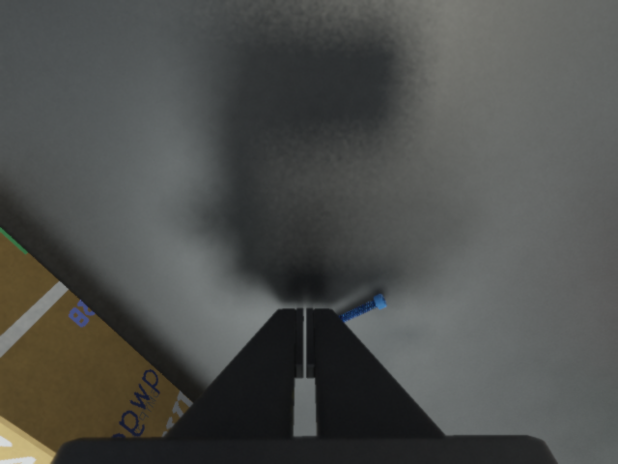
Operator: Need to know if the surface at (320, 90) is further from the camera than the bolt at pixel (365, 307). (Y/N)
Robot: N.
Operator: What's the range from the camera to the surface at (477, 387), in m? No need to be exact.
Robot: About 0.14 meters.
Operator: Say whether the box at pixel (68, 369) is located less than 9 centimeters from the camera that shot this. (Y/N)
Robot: N.
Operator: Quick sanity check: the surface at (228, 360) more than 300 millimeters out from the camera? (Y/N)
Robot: N.
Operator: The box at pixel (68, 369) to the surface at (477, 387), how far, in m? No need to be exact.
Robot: About 0.14 meters.
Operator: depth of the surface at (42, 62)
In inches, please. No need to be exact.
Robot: About 4 inches.
